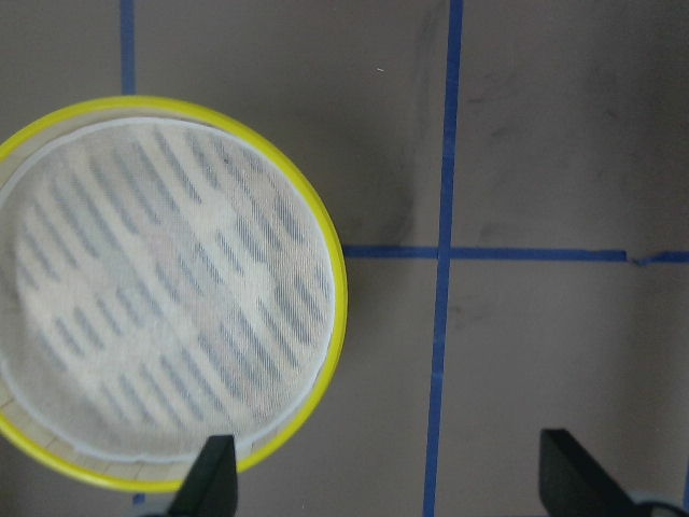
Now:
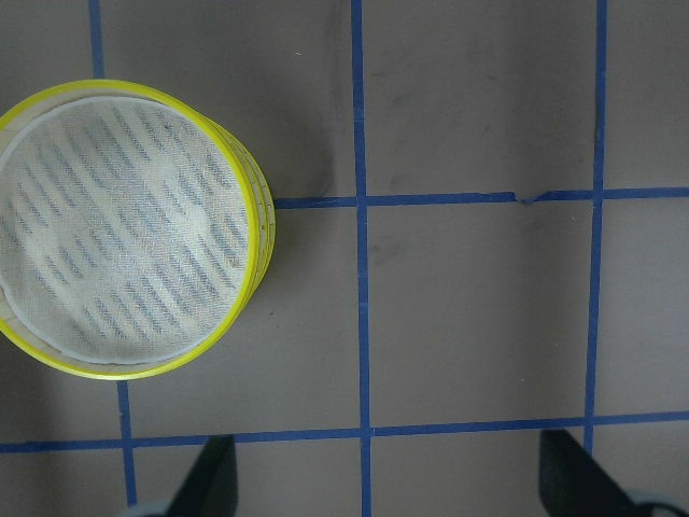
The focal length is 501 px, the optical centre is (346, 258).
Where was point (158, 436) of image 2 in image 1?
hidden
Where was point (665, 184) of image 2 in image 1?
out of view
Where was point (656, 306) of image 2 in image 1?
out of view
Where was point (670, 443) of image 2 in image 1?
out of view
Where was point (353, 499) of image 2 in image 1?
out of view
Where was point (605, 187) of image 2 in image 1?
out of view
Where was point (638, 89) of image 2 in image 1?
out of view
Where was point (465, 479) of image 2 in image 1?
out of view
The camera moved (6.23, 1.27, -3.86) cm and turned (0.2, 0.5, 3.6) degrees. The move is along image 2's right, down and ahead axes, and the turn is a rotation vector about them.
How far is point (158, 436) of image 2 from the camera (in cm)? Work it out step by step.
In image 1: hidden, so can't triangulate
Estimated depth ≈ 51.4 cm
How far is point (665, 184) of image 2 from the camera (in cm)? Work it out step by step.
In image 1: out of view, so can't triangulate
Estimated depth ≈ 50.5 cm
